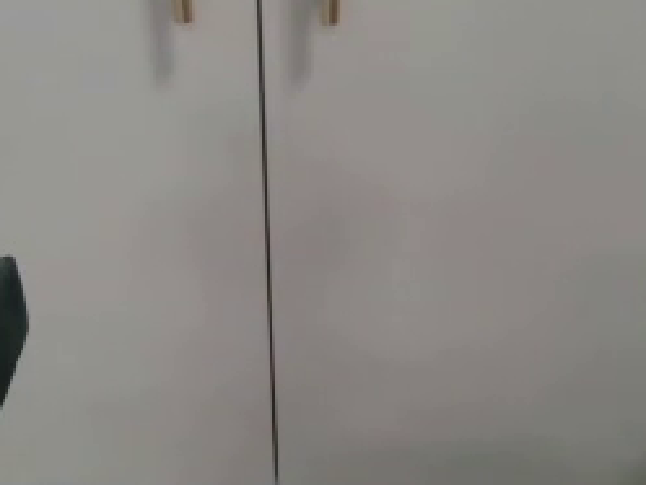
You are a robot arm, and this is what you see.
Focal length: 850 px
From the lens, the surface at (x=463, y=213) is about 51 centimetres away.
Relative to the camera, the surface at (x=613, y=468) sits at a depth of 64 centimetres.
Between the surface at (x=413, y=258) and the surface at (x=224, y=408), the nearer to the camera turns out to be the surface at (x=413, y=258).
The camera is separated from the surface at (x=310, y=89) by 46 centimetres.
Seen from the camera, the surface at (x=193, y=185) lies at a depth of 49 centimetres.
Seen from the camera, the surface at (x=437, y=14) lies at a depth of 43 centimetres.
